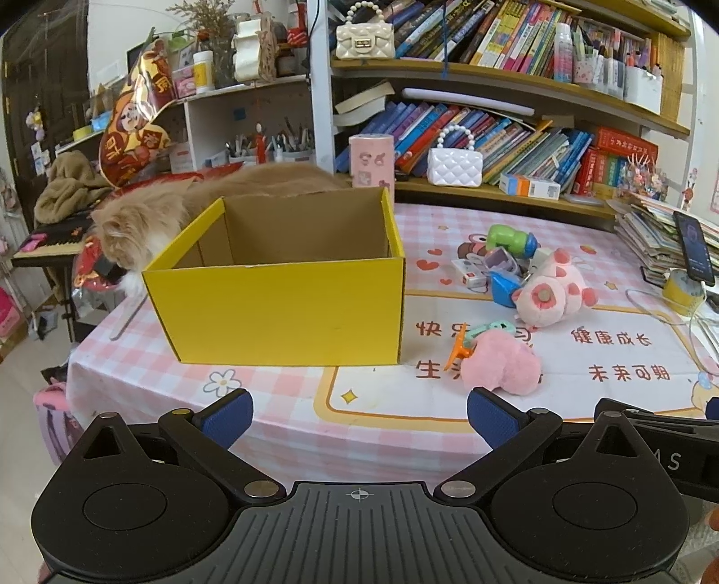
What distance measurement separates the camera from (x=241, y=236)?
463 millimetres

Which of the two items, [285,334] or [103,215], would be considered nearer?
[285,334]

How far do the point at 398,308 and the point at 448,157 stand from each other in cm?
52.8

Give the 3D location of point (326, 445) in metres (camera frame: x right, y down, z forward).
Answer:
(-0.030, 0.115, 0.268)

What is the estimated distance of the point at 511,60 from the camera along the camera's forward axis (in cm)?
54.8

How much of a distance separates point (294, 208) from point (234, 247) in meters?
0.11

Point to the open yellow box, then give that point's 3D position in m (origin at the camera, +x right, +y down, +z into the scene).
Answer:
(278, 287), at (-0.069, -0.018, 0.272)

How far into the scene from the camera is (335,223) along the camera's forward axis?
1.533 feet

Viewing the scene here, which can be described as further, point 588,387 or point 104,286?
point 104,286

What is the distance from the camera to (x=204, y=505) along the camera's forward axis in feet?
0.17

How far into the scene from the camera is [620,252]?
0.55 metres

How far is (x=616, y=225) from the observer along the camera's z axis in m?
0.63

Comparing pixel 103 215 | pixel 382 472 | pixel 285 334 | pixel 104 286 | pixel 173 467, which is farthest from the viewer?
pixel 104 286

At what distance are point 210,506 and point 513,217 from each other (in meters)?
0.75

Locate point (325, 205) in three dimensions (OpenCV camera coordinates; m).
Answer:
(-0.050, -0.145, 0.452)

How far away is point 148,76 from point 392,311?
96.5cm

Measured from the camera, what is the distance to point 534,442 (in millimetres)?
74

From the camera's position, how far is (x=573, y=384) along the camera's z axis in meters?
0.29
